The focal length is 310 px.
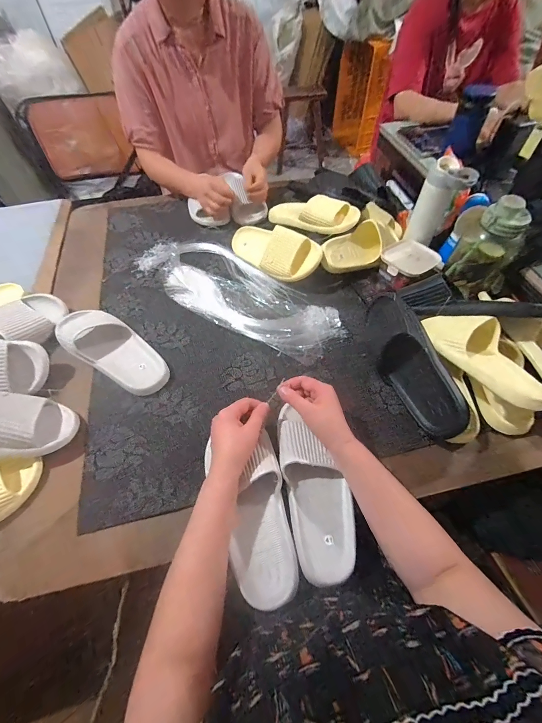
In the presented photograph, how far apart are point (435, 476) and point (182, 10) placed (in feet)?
3.68

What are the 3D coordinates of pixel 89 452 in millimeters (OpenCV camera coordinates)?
(-303, 152, 524)

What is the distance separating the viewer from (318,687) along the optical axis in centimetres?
23.7

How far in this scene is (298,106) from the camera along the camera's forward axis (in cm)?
225.2

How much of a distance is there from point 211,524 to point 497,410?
495mm

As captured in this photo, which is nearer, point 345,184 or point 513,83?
point 345,184

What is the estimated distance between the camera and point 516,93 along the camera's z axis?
1.01 meters

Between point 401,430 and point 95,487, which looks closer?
point 95,487

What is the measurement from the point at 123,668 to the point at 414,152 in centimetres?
127.4

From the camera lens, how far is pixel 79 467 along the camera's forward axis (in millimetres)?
511

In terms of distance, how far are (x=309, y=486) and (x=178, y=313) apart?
0.45 meters

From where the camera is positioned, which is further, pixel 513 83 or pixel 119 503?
pixel 513 83

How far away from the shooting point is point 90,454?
0.52 meters

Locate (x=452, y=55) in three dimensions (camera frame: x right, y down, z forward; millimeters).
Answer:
(601, -1012, 1039)

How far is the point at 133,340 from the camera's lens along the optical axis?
0.62 meters

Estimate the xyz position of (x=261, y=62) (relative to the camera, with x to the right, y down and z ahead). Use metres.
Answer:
(-0.025, -0.834, 0.878)

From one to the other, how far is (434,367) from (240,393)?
13.16 inches

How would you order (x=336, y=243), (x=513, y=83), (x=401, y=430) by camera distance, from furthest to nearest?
1. (x=513, y=83)
2. (x=336, y=243)
3. (x=401, y=430)

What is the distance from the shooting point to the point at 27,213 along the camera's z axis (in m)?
0.93

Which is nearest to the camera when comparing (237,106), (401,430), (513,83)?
(401,430)

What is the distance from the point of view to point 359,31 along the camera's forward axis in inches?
79.71

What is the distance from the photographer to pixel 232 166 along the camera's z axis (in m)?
1.01

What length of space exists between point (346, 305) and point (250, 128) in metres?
0.68
